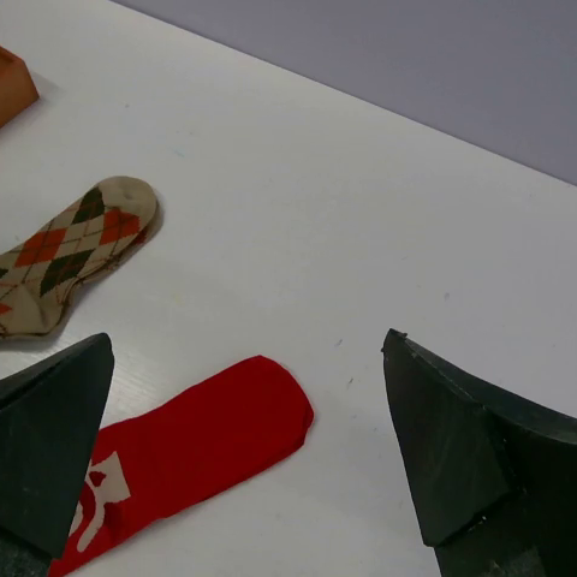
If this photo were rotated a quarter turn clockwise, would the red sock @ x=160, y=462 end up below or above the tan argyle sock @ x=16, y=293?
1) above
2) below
2)
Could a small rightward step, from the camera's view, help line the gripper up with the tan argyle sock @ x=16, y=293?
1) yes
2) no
2)
